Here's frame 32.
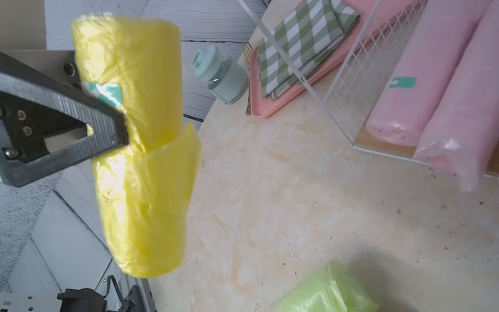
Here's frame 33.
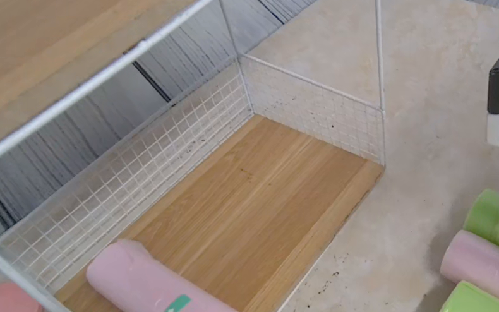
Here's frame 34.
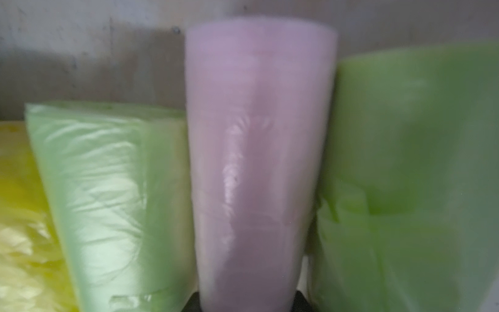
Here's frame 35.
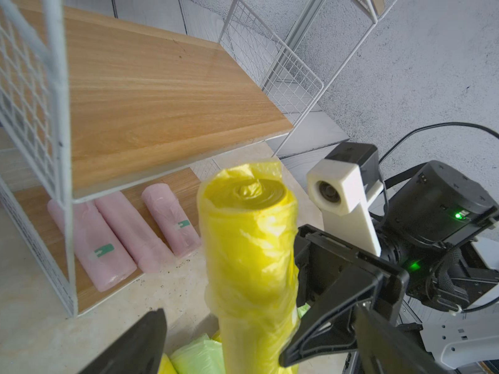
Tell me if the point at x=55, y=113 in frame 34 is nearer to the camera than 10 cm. yep
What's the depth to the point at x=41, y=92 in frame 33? 19 cm
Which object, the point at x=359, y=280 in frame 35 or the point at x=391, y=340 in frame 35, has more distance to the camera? the point at x=359, y=280 in frame 35
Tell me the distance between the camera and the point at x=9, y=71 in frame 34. 10 cm
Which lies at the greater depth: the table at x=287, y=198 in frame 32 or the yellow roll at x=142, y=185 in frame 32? the table
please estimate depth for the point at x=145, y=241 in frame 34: 7 cm
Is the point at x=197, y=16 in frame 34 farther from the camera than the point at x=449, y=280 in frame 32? nope
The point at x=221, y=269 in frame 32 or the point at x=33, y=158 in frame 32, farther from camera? the point at x=221, y=269 in frame 32
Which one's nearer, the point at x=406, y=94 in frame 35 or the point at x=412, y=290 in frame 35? the point at x=412, y=290 in frame 35
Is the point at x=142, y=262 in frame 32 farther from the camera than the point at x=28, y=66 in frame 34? yep
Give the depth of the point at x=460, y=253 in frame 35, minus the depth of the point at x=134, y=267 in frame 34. 14 cm
